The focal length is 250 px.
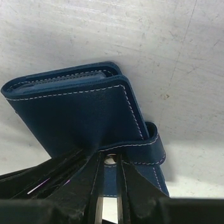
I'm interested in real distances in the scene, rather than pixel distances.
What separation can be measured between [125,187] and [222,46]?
0.067 metres

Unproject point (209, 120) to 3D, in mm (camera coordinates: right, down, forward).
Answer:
(50, 5, 128)

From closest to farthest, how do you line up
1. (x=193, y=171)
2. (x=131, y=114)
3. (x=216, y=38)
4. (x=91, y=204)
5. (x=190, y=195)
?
(x=91, y=204) → (x=216, y=38) → (x=131, y=114) → (x=193, y=171) → (x=190, y=195)

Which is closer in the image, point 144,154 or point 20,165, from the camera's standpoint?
point 144,154

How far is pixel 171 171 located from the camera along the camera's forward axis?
16.9 centimetres

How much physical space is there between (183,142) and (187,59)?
0.056m

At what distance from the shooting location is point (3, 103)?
0.170 m

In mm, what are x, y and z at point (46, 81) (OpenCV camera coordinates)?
(-36, -17, 136)

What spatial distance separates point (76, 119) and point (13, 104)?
0.036m

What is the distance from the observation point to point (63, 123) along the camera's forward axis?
140 millimetres

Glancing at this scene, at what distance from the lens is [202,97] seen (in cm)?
11.9

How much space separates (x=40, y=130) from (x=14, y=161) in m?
0.100

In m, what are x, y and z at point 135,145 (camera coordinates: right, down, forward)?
(0.013, 0.019, 0.137)

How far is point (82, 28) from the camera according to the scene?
0.368 feet

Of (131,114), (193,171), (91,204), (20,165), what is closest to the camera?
(91,204)

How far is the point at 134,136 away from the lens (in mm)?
136

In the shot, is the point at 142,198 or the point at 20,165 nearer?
the point at 142,198

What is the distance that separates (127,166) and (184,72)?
49 millimetres

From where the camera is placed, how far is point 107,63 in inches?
4.71

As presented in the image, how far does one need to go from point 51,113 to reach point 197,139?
83mm

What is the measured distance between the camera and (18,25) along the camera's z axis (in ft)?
0.398

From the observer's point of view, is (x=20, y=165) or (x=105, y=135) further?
(x=20, y=165)

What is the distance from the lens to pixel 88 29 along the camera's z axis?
112 millimetres
